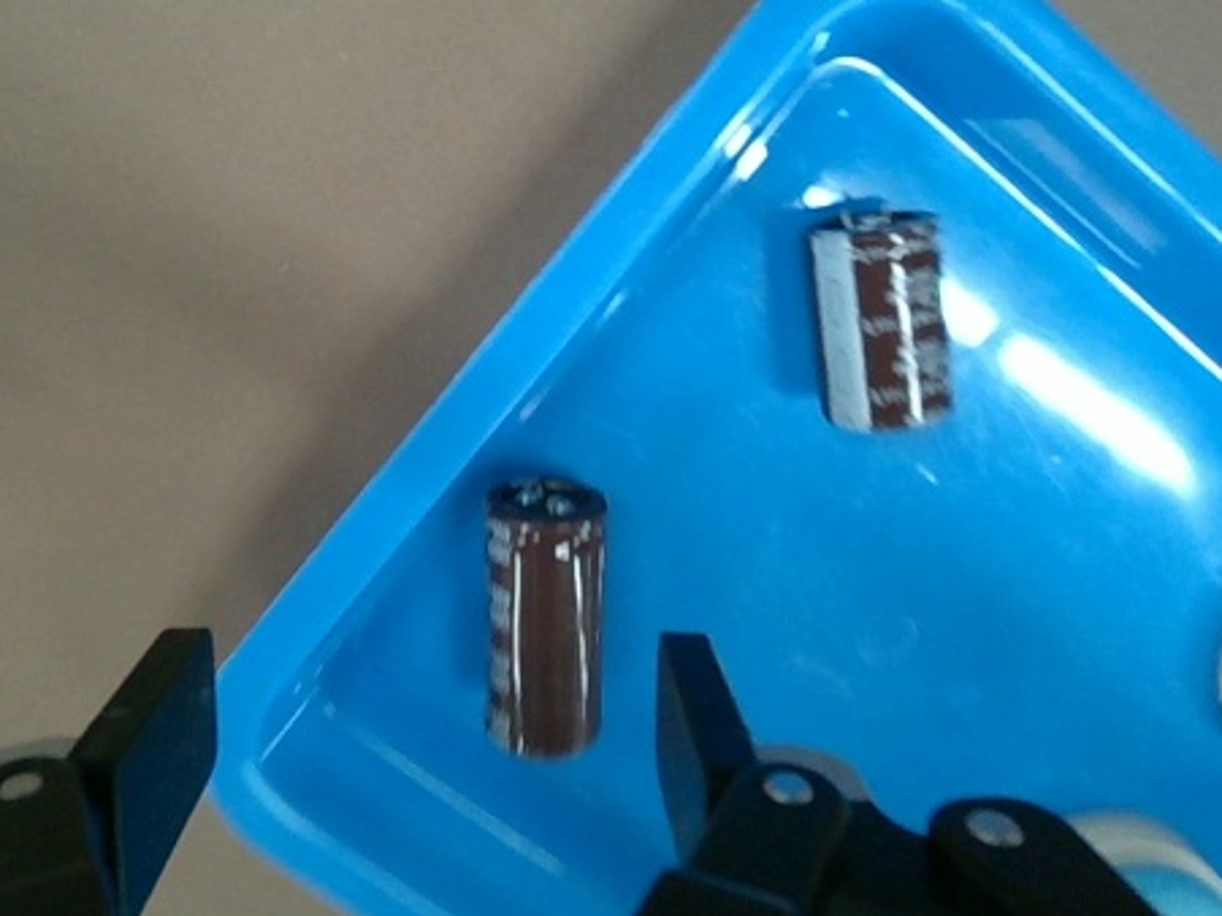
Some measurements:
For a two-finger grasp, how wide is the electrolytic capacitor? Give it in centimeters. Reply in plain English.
Measured across, the electrolytic capacitor comes to 2.7 centimeters.
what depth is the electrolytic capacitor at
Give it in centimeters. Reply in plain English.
The depth of the electrolytic capacitor is 24.3 centimeters.
